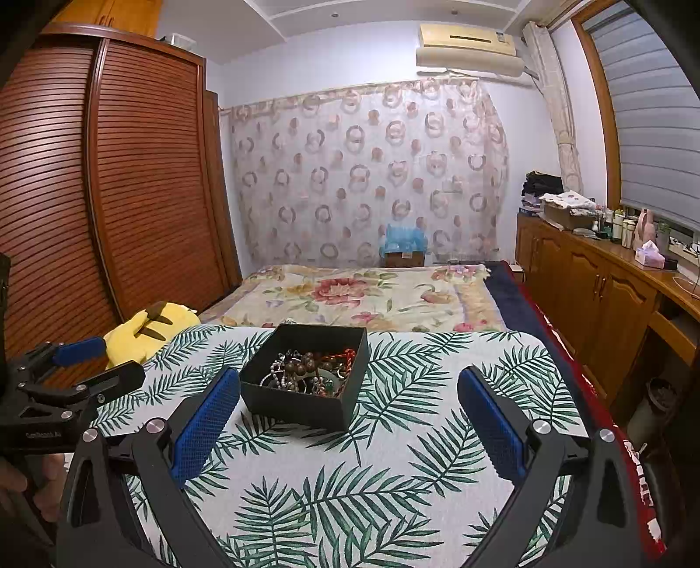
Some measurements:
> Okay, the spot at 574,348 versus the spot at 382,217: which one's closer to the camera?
the spot at 574,348
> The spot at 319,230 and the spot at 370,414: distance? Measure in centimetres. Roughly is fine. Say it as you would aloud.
two hundred four centimetres
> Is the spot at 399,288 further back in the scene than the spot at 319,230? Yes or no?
no
